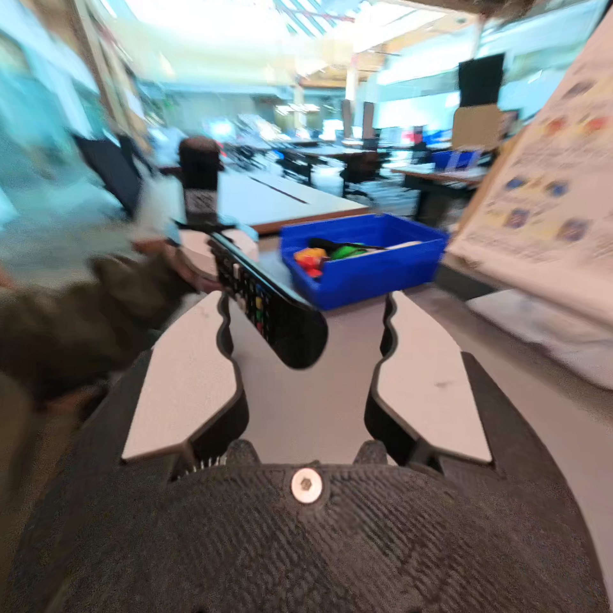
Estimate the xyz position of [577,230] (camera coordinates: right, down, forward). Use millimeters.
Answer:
(330, -93, 313)

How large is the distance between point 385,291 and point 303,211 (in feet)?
1.728

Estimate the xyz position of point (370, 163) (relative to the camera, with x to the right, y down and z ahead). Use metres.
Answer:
(0.864, -1.943, 3.489)

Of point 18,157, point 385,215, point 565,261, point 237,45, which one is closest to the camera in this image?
point 565,261

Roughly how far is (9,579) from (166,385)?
26.3 centimetres

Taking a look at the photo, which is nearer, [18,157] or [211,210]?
[211,210]

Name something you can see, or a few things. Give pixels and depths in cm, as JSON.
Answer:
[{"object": "remote", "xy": [265, 305], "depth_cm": 15.3}, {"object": "printed sheet", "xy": [547, 185], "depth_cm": 34.4}, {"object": "table", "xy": [331, 398], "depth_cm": 32.0}]

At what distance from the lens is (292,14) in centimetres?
464.9

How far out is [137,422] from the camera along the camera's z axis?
6.5 cm

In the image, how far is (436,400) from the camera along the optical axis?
71mm

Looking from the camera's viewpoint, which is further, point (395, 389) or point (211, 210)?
point (211, 210)

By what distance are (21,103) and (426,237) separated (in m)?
6.330

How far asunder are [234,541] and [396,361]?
62mm

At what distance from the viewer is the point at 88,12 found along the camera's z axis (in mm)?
3725

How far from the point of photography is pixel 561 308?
0.315 m

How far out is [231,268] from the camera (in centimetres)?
19.5

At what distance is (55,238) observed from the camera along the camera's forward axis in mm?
3033

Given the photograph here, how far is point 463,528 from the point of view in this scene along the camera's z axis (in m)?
0.045
